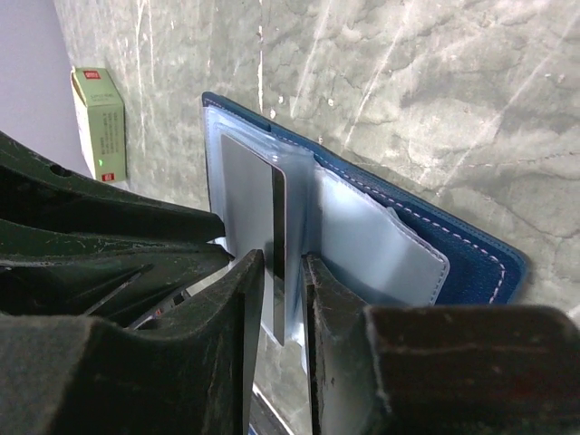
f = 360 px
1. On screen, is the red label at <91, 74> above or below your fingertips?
above
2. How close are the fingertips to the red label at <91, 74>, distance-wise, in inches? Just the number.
12
